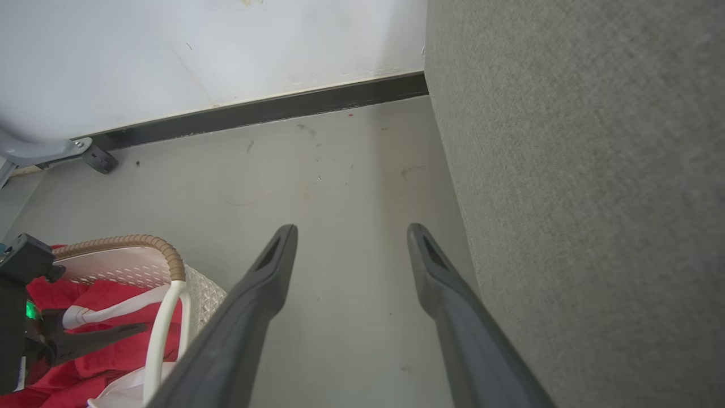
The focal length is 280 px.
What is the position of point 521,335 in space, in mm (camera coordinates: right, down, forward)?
(88, 62, 152)

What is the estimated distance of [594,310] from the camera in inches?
3.83

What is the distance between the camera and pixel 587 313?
10.1 cm

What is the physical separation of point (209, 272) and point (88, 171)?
45.3 cm

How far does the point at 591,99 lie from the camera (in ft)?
0.32

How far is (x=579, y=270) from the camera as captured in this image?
0.10m

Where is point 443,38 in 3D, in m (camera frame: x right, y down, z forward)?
(0.078, -0.185, 0.270)

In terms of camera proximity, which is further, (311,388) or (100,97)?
(100,97)

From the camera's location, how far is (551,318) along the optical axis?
4.85 inches

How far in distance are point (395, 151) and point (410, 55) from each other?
0.514 ft

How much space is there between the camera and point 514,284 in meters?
0.16

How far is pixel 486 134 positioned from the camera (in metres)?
0.18

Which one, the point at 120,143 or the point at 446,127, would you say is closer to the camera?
the point at 446,127

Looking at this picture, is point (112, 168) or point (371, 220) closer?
point (371, 220)

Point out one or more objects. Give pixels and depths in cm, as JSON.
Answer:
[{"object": "caster wheel", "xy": [99, 160], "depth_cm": 54.1}]

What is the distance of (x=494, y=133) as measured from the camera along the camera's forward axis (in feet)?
0.56

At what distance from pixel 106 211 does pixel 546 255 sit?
0.70 m

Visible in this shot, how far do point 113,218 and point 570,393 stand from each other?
69.1cm
